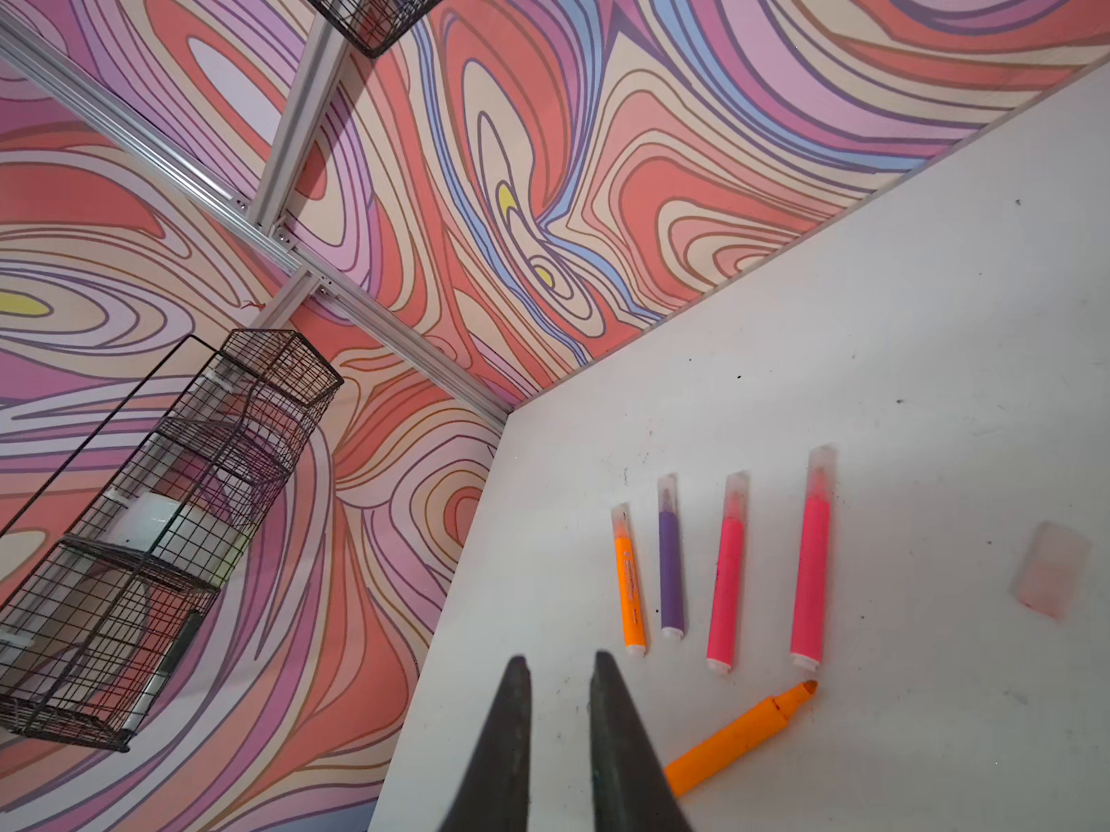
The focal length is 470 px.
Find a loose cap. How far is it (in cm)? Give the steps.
Location: (1049, 569)
Endpoints: (1033, 610), (1069, 528)
Size in the image = √((1069 - 1033)² + (610 - 528)²) = 90 px
Physical size ≈ 4.1 cm
Distance from the camera = focal length · physical size / size in the image = 470 · 4.1 / 90 = 21.4 cm
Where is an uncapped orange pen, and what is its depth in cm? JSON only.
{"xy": [735, 739], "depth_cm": 26.5}
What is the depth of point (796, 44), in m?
0.399
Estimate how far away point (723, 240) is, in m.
0.535
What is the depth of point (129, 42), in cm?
54.5
